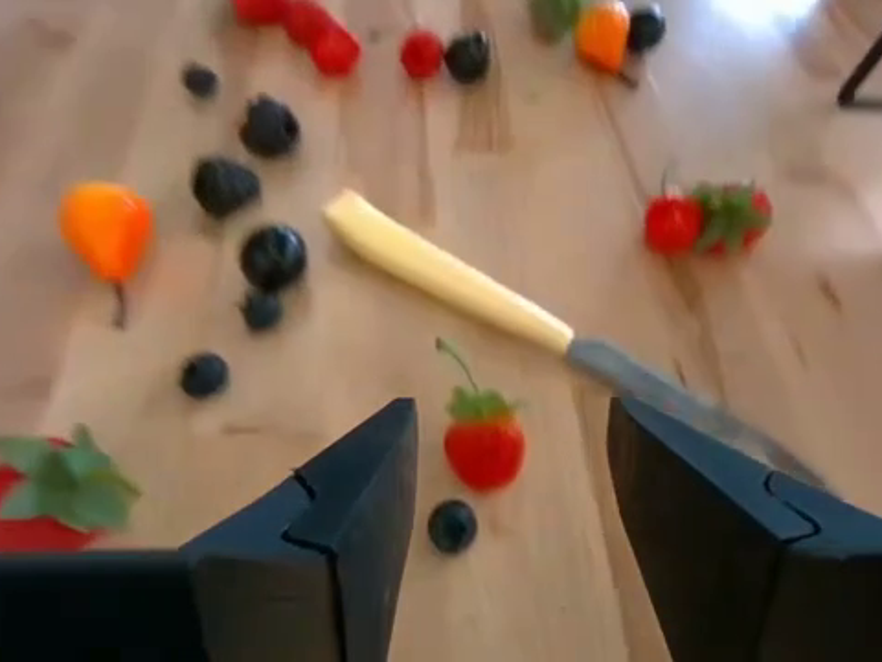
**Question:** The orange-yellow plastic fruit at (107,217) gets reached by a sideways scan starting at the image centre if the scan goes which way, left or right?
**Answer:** left

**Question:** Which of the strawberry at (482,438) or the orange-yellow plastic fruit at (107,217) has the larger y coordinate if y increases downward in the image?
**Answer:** the strawberry

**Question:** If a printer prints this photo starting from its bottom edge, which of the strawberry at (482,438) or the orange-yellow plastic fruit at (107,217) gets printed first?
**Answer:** the strawberry

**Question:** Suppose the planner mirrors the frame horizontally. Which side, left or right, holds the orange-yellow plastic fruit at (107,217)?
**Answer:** right

